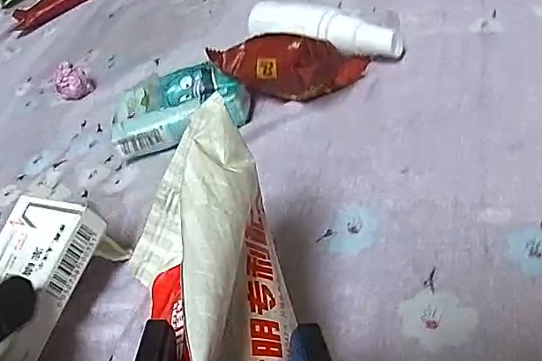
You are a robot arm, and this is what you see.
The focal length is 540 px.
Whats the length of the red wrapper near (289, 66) At full length, the red wrapper near (289, 66) measures close to 7.9 centimetres.
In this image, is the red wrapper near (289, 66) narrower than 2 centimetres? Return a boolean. false
